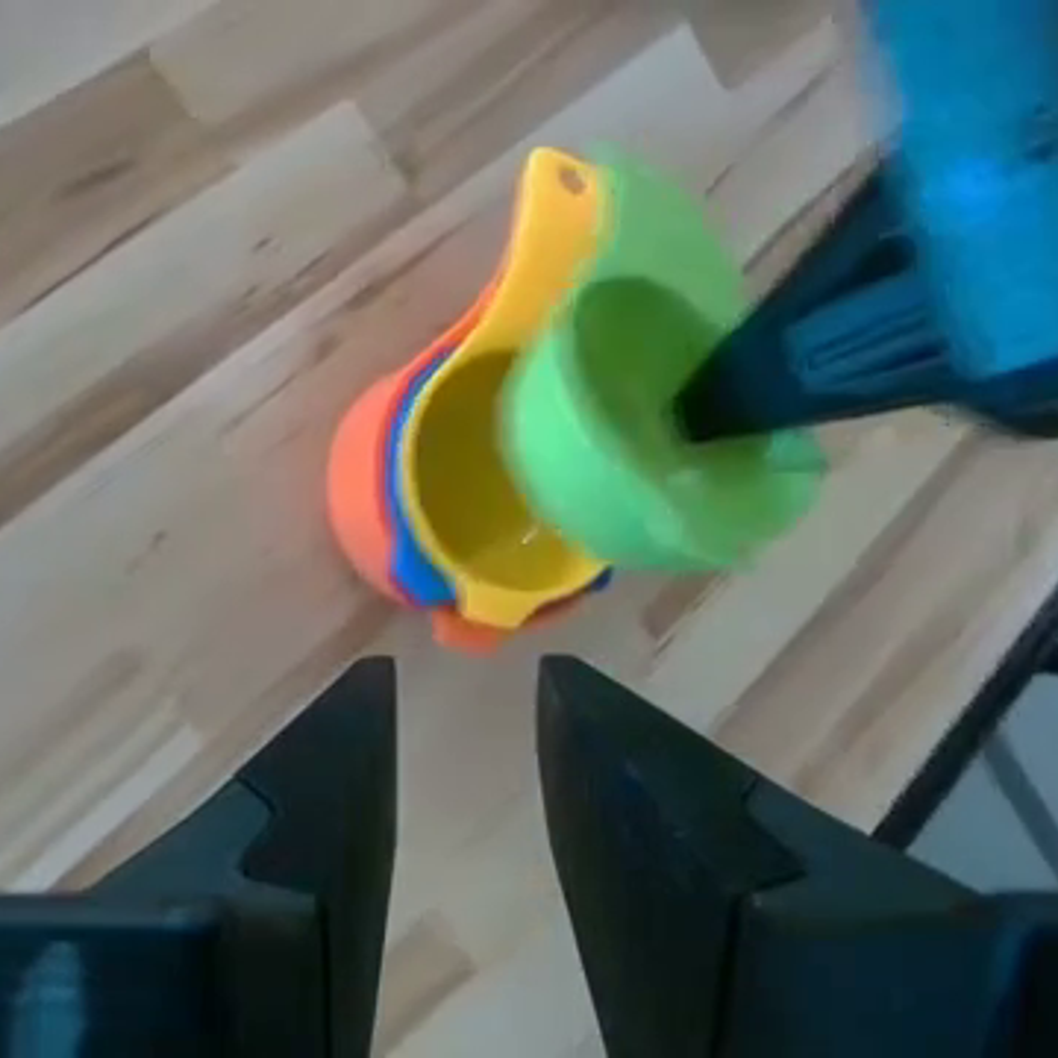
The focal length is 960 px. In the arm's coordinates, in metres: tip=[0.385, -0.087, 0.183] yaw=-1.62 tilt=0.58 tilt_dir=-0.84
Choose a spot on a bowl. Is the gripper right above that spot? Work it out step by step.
Bowl: pixel (627, 368)
Spot straight below the gripper: (157, 631)
Offset right in the image: about 0.086 m
Offset up in the image: about 0.063 m
Image right, in the arm's axes = (cos(yaw), sin(yaw)) = (cos(-1.62), sin(-1.62)) = (-0.049, -0.999)
Image up, in the arm's axes = (-sin(yaw), cos(yaw)) = (0.999, -0.049)
Move = offset right * image right + offset up * image up = 0.086 * (-0.049, -0.999) + 0.063 * (0.999, -0.049) = (0.059, -0.089) m
New position = tip + move = (0.385, -0.087) + (0.059, -0.089) = (0.444, -0.176) m
Distance to move = sqrt(0.059^2 + (-0.089)^2) = 0.107 m
Lined up (within 0.02 m)? 0.107 >= 0.02, so no
